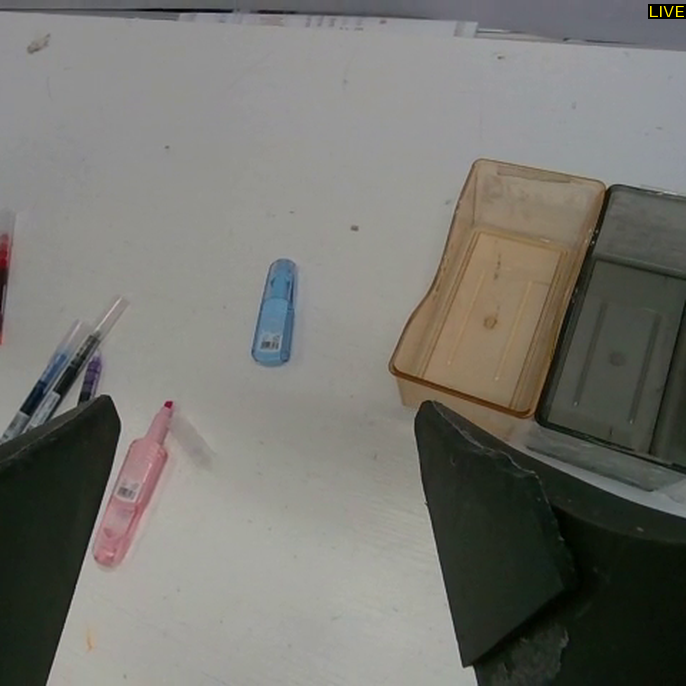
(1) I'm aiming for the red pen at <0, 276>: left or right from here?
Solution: left
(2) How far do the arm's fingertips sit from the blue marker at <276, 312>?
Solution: approximately 10.4 inches
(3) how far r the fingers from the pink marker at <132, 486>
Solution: approximately 10.4 inches
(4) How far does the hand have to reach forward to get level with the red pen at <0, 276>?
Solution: approximately 11.1 inches
